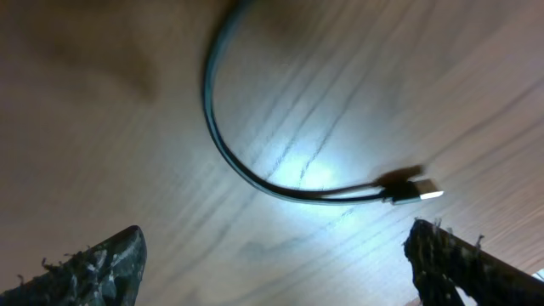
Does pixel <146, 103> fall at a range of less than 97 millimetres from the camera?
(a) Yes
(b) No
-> b
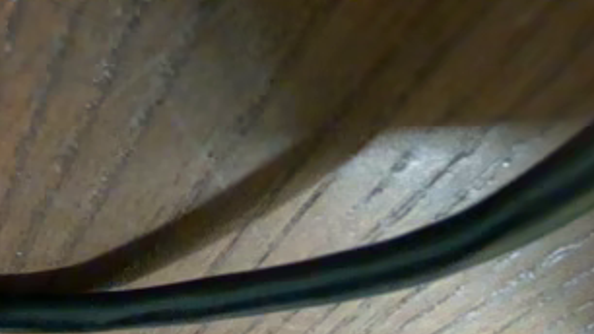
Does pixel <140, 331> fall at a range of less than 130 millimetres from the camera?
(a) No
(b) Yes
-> b
